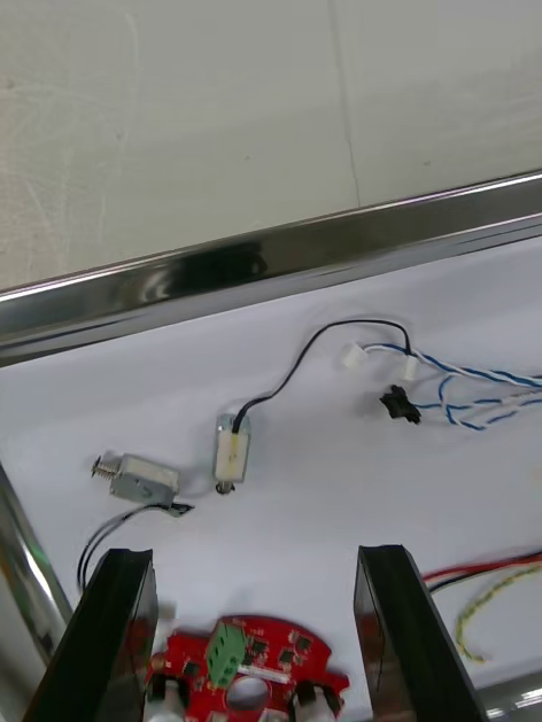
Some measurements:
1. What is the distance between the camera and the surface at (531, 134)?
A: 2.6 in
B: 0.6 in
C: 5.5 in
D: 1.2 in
C
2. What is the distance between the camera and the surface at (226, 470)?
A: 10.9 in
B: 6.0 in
B
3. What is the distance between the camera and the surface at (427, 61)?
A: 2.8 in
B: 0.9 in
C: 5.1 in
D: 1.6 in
C
